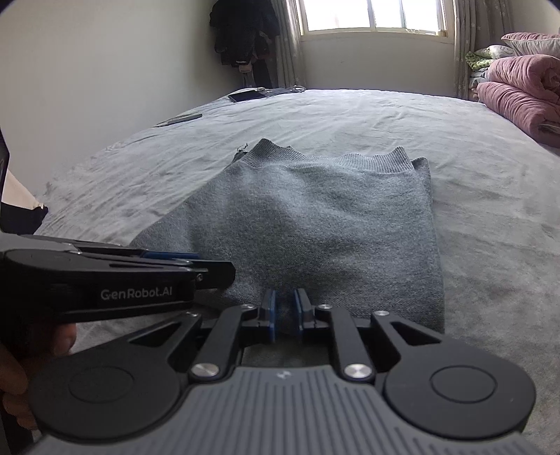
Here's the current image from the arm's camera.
[INFO] distance from camera to the surface at (482, 264): 17.2 centimetres
[INFO] distance camera to the surface at (88, 199): 40.9 centimetres
[INFO] point-to-point distance the surface at (316, 312)–the surface at (334, 61): 250.5 centimetres
[INFO] the surface at (334, 61) vs the surface at (316, 312) nearer: The surface at (316, 312)
